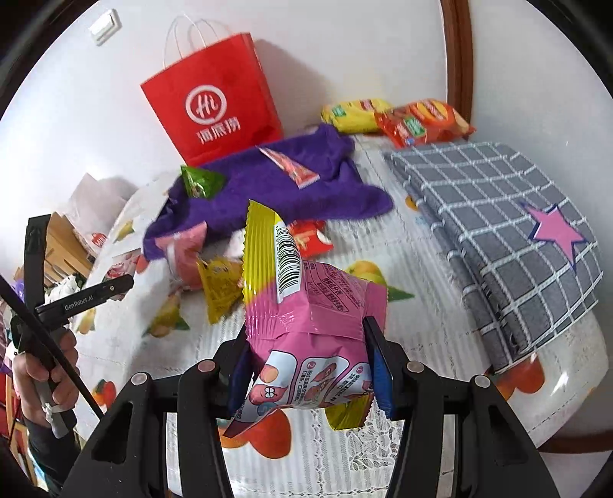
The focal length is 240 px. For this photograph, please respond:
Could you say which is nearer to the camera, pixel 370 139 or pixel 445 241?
pixel 445 241

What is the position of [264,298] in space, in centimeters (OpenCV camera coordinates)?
(-1.9, 1.6, 9.5)

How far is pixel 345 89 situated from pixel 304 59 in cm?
12.6

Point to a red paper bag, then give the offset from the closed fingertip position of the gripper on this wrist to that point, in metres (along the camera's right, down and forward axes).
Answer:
(217,110), offset (-0.185, -0.330, 0.238)

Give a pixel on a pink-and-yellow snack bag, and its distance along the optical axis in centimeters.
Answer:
[307, 307], 8.7 centimeters

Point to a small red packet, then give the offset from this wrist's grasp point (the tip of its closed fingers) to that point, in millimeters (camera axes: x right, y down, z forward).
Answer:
[310,238], offset (-2, -60, 119)

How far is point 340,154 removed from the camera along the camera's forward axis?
1.082ft

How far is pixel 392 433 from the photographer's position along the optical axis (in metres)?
0.143

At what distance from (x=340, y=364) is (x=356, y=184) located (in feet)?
0.791

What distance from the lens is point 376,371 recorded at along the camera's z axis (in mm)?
81

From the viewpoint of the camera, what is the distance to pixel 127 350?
23.7 cm

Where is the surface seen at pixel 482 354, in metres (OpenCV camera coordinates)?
(0.154, 0.084, 0.158)

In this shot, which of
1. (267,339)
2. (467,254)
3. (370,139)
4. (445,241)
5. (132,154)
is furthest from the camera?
(132,154)

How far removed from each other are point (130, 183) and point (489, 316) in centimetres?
89.4

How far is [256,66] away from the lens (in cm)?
33.2

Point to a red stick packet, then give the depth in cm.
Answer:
(289,167), 36.3 cm

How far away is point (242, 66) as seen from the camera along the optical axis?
0.302 meters

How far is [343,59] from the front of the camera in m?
0.389

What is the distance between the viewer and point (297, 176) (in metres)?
0.352

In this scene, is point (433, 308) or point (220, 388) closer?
point (220, 388)

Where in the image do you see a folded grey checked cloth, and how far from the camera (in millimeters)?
(510,230), 192 millimeters

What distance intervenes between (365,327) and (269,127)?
454mm
